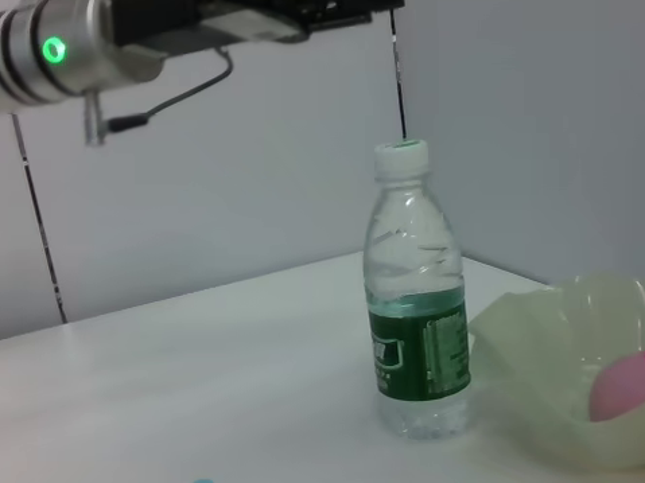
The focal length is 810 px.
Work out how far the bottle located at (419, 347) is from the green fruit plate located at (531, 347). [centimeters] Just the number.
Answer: 9.9
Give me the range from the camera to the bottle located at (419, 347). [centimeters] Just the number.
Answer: 46.8
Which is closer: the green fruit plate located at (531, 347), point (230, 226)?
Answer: green fruit plate located at (531, 347)
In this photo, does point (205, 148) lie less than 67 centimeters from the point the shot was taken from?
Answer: No
